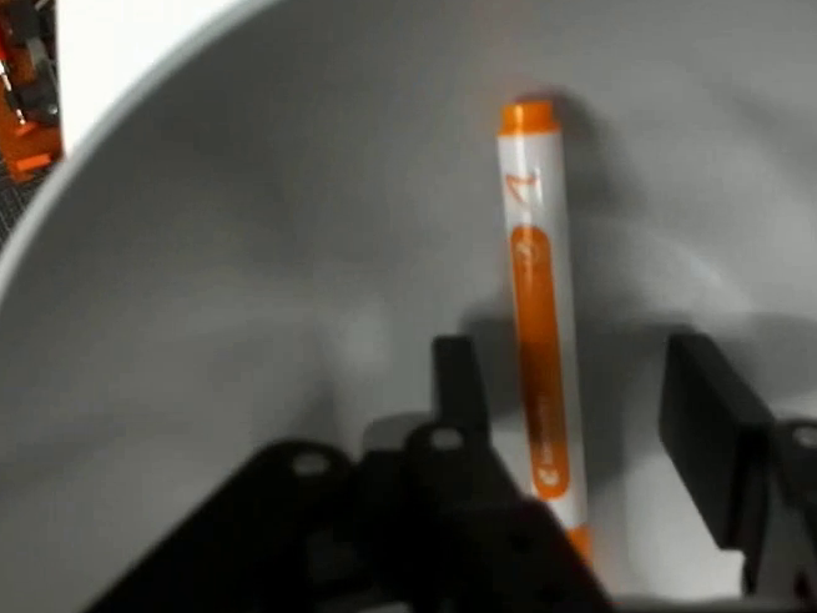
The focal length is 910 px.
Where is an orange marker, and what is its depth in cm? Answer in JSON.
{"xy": [543, 317], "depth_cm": 16.1}
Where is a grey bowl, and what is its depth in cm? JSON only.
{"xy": [193, 281], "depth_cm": 13.4}
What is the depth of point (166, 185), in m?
0.115
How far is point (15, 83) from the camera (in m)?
0.880
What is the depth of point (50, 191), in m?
0.100
